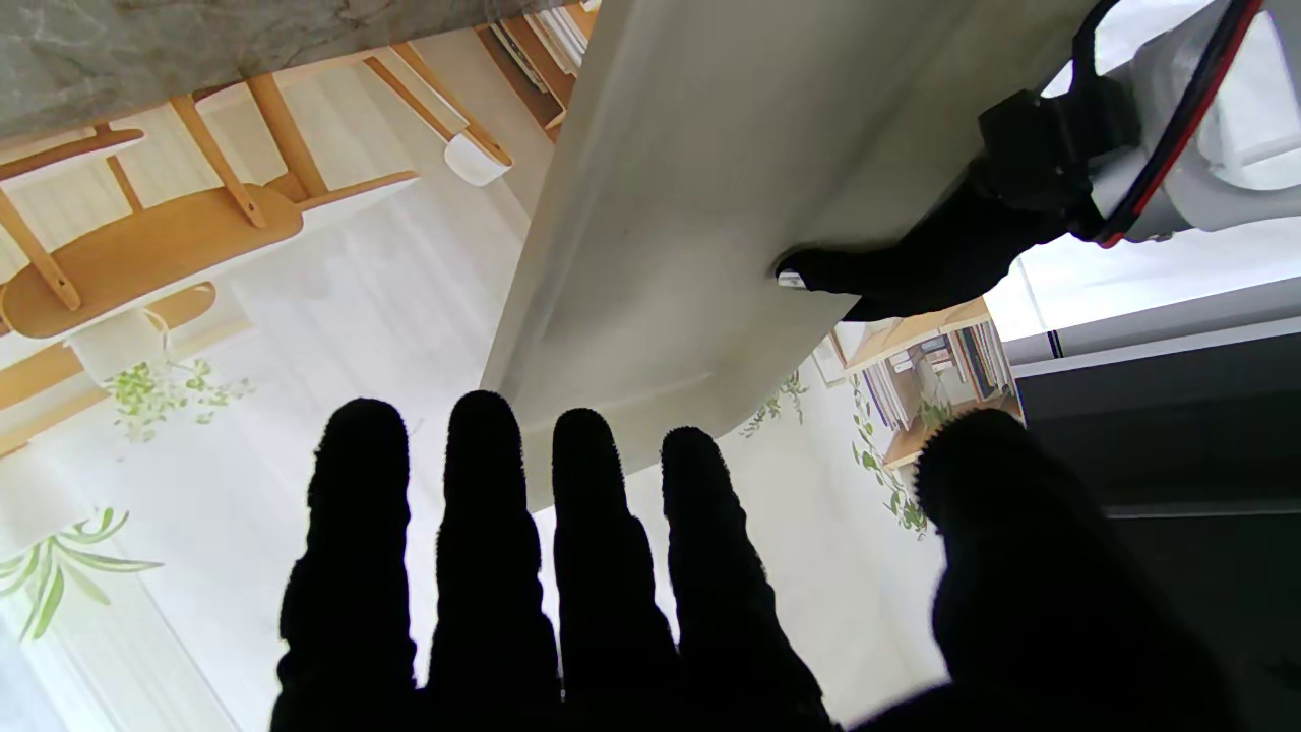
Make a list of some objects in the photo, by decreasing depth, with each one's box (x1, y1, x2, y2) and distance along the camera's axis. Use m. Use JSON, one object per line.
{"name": "wooden bookshelf", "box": [845, 298, 990, 372], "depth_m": 0.788}
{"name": "wooden bookshelf", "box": [884, 393, 1024, 470], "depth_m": 0.727}
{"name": "trailing green plant", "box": [850, 374, 928, 541], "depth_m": 0.685}
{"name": "wooden chair", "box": [0, 74, 417, 339], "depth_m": 0.360}
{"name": "trailing green plant", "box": [105, 359, 255, 442], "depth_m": 0.343}
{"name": "trailing green plant", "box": [0, 508, 163, 640], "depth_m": 0.307}

